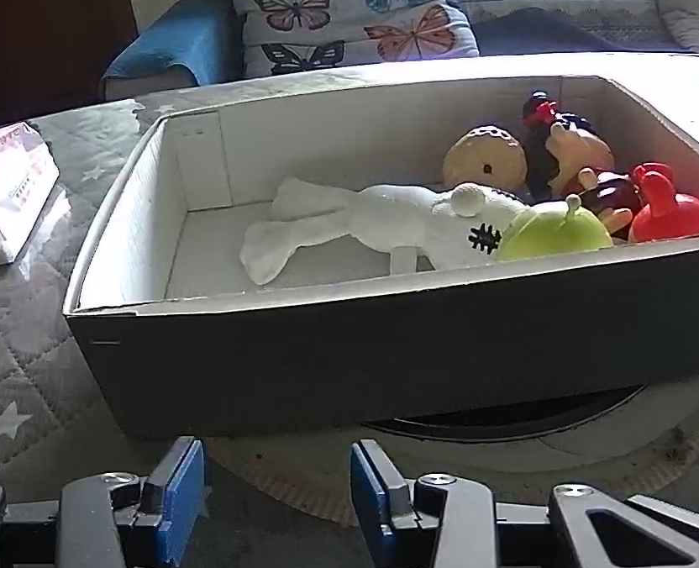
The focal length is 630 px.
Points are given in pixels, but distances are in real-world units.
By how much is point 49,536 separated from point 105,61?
238.8 cm

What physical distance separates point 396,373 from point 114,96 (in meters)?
1.20

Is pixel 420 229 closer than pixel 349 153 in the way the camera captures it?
Yes

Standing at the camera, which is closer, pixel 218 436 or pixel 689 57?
pixel 218 436

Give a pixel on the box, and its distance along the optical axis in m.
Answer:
[433, 338], 0.215 m

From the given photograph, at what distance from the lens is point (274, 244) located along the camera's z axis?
0.32 meters

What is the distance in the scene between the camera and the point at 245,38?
1563 mm

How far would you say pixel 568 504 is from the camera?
0.09 metres

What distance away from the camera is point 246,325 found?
0.20 m

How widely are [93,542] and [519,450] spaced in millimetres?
187

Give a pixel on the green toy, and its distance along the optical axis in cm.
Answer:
(552,235), 22.0 cm

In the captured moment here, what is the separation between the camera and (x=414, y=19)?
1509 mm

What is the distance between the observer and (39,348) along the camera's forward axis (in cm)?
30.2

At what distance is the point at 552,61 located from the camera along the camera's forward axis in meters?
0.58

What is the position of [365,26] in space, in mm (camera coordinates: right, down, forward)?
(53, -661, 1515)

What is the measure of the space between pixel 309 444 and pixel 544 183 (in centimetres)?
18.3

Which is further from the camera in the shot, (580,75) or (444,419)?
(580,75)

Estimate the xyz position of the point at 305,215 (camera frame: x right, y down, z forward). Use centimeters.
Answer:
(-2.3, -3.7, 33.5)

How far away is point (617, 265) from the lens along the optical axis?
0.662ft
